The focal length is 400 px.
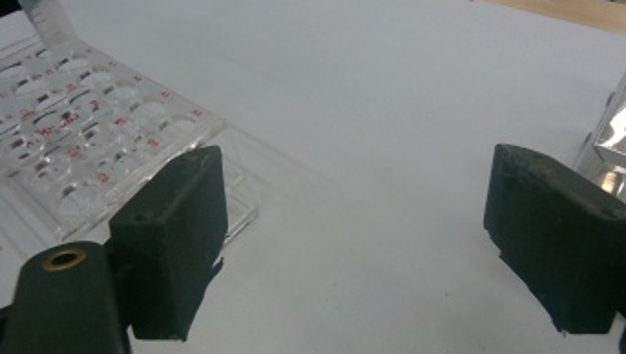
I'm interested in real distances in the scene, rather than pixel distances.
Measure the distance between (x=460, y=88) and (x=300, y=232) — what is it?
164 mm

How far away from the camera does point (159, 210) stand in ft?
0.237

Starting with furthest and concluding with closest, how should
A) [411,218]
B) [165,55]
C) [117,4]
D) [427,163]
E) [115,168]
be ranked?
[117,4], [165,55], [427,163], [411,218], [115,168]

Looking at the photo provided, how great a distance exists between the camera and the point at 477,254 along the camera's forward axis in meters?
0.199

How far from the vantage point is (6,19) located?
1.384 ft

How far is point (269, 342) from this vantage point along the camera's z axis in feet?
0.595

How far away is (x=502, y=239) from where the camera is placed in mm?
88

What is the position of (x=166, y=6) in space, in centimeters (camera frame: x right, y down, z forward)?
(-15.0, -17.6, 41.2)

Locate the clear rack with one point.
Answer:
[59,134]

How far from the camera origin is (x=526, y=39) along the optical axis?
0.319m

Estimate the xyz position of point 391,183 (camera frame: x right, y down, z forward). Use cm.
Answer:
(4.7, 0.4, 23.4)

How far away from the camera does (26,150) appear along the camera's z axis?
180 mm

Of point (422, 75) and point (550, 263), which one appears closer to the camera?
point (550, 263)

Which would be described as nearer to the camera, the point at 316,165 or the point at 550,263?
the point at 550,263

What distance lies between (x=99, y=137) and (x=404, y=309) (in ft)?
0.520

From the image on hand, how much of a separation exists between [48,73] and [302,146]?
14.7 centimetres

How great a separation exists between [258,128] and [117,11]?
251 millimetres

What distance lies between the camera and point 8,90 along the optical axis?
8.38 inches
